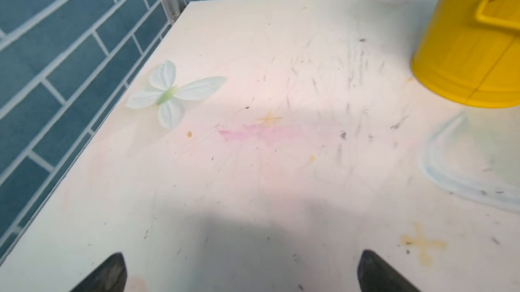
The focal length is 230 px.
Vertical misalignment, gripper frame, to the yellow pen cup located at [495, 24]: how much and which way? Up 72 mm
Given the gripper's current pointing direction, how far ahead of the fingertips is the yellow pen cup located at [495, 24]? 96 mm
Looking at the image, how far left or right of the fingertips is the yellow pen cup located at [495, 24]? Right 160 mm
